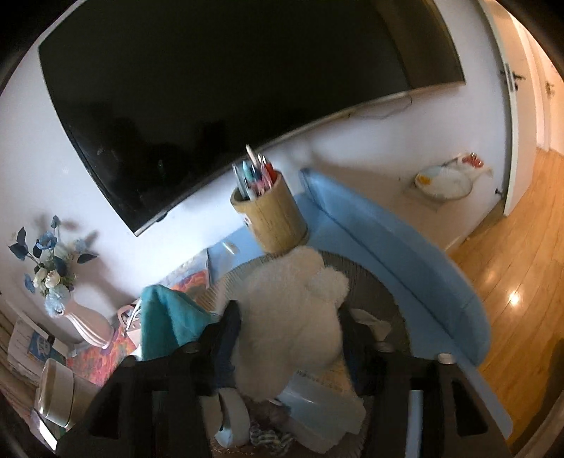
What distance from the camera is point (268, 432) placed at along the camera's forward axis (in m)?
0.150

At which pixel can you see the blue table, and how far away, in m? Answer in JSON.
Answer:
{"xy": [405, 243], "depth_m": 0.211}

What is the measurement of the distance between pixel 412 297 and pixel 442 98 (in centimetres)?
75.3

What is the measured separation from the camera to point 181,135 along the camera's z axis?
10.95 inches

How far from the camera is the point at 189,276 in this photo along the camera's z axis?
439 millimetres

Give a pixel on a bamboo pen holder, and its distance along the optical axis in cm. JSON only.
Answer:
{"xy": [271, 215], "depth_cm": 33.4}

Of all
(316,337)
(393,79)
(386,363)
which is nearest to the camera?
(386,363)

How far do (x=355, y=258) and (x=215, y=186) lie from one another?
320mm

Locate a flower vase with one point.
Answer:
(85, 324)

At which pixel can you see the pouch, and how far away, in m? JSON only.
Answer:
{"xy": [166, 317], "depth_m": 0.138}

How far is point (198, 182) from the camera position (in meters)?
0.330

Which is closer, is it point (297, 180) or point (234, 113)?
point (234, 113)

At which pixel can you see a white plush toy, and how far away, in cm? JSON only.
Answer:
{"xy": [293, 317], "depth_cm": 9.8}

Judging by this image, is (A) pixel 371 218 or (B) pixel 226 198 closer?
(A) pixel 371 218

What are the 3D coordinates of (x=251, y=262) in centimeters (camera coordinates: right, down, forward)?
(-4.3, 1.9, 28.6)

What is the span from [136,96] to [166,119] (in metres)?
0.073

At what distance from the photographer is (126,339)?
1.259 feet

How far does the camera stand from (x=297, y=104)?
1.010 ft

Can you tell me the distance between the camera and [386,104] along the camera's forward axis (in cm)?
45.7

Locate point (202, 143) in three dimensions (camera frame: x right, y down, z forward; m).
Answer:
(-0.130, -0.167, 0.297)

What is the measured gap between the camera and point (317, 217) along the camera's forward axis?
0.438 metres

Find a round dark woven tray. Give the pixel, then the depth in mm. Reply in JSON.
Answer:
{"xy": [369, 291], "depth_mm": 194}

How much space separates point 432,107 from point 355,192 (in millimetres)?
595
